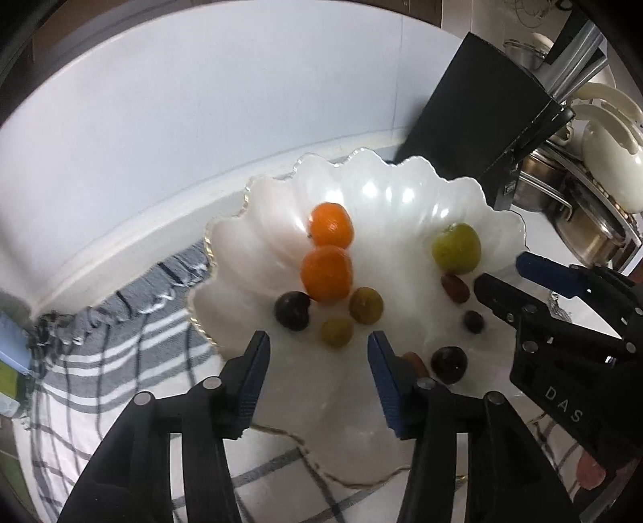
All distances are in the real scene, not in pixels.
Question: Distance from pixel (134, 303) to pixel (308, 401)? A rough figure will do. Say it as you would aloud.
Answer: Two hundred three millimetres.

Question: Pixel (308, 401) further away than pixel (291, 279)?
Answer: No.

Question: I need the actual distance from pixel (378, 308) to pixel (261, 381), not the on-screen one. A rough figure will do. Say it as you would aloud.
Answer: One hundred nine millimetres.

